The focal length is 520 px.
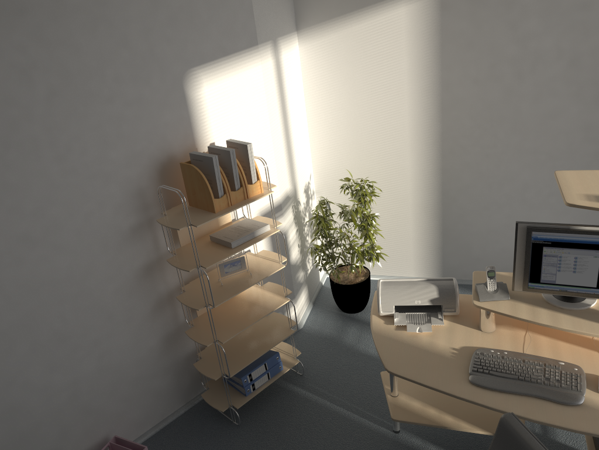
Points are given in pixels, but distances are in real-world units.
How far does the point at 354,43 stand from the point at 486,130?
46.0 inches

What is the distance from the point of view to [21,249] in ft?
8.18

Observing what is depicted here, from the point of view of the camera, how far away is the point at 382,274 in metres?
4.62

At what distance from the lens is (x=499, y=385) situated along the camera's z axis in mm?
2281

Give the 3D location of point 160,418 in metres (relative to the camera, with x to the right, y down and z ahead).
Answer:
(-0.89, 1.23, 3.32)

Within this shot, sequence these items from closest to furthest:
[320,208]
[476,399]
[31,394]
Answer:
[476,399] → [31,394] → [320,208]

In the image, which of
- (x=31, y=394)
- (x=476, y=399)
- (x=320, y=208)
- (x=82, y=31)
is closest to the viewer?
(x=476, y=399)

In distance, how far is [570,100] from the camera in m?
3.58

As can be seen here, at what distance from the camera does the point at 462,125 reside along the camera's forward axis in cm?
387

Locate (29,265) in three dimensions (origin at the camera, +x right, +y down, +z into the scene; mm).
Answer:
(-1319, 196, 2536)

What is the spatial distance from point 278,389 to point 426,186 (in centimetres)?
194

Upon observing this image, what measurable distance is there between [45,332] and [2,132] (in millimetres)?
1021

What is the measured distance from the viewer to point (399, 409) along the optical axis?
2.84 meters

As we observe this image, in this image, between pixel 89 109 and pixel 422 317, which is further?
pixel 422 317

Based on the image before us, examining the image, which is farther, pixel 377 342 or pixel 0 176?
pixel 377 342

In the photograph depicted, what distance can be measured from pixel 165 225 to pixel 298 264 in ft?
5.00

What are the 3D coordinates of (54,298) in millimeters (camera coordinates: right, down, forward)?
(-1256, 377, 2662)

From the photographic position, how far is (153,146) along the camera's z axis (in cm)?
288

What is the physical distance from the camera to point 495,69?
364cm

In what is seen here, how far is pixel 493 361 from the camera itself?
7.89 feet

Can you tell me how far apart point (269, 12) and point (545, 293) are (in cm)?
240

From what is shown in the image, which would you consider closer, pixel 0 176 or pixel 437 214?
pixel 0 176

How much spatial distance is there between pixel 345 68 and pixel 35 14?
224 cm
